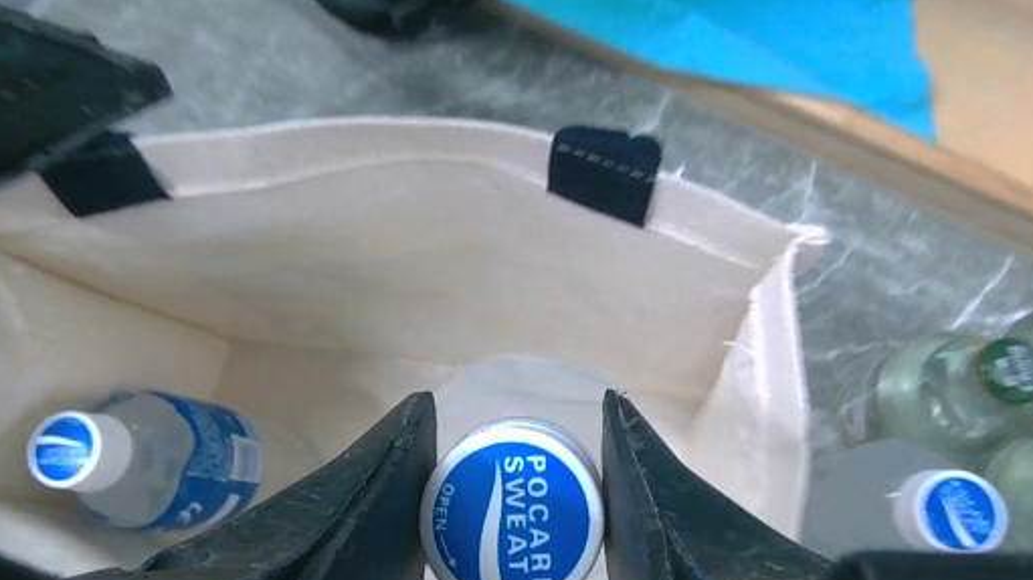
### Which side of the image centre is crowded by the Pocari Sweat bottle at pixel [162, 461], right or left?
Left.

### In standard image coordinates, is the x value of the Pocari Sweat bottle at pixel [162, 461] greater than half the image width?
No.

